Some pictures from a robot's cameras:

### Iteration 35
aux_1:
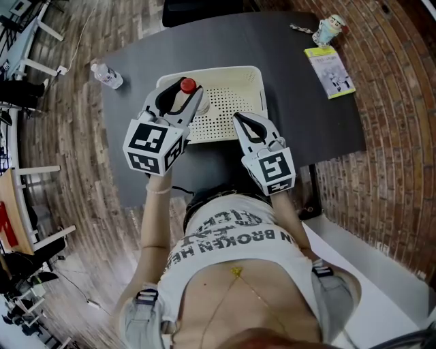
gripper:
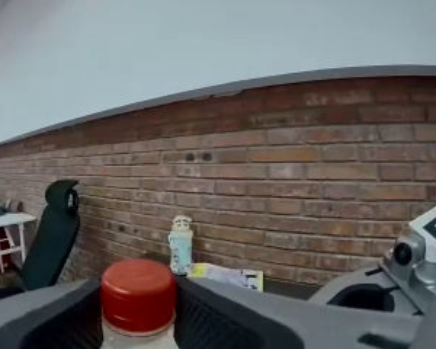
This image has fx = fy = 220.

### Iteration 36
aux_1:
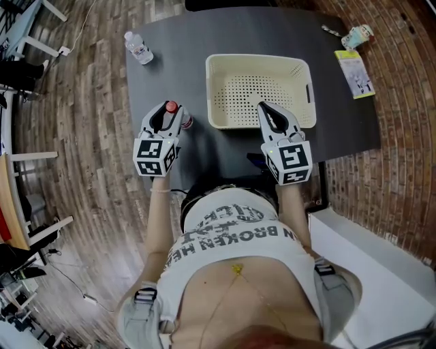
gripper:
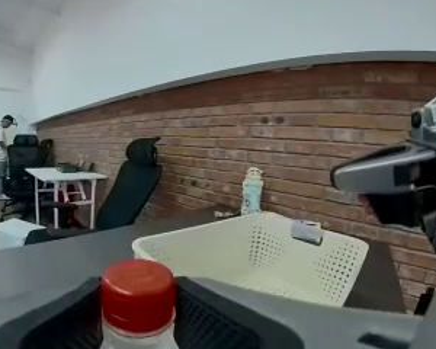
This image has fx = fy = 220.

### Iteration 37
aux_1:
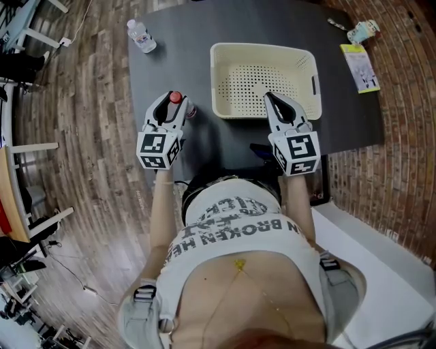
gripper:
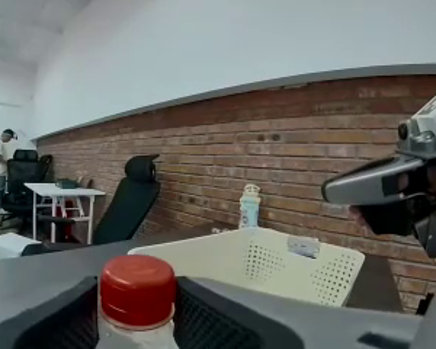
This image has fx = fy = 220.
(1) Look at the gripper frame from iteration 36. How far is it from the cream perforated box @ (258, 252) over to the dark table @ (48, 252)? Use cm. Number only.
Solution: 52.2
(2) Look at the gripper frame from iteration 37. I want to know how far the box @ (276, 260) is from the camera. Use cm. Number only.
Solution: 50.8
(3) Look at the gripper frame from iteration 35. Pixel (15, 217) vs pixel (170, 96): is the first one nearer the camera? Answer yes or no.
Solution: No.
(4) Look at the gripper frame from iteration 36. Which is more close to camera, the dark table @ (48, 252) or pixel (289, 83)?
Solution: dark table @ (48, 252)
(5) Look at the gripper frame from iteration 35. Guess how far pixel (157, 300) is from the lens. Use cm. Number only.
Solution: 9.4
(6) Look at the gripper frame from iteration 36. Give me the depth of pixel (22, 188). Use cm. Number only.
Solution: 192.8
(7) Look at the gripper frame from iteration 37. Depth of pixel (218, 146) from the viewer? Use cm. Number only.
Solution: 124.4
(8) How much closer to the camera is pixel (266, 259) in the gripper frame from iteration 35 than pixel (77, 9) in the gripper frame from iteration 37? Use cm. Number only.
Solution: 131.5
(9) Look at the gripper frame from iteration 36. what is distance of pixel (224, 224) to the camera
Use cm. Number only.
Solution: 45.3
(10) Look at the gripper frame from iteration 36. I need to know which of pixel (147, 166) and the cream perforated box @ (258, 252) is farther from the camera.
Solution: pixel (147, 166)
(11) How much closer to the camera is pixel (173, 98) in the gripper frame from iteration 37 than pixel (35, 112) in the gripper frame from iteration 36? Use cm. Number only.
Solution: 167.8
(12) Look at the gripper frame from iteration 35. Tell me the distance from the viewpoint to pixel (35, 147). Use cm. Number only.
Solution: 129.7
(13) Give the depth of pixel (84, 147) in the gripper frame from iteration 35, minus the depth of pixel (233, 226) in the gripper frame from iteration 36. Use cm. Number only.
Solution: 62.0
